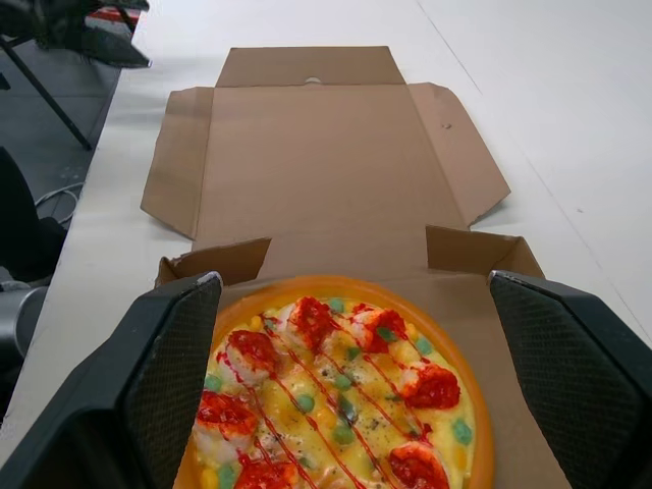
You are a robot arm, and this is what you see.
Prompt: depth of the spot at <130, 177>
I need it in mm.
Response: Close to 340 mm.

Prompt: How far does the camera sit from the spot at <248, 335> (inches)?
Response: 9.0 in, roughly.

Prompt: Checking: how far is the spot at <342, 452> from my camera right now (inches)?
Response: 7.9 in.

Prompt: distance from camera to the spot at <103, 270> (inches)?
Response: I'd estimate 11.2 in.

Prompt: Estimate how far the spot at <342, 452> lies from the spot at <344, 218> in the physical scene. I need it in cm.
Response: It comes to 17.2 cm.

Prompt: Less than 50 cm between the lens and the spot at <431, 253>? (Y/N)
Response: Y

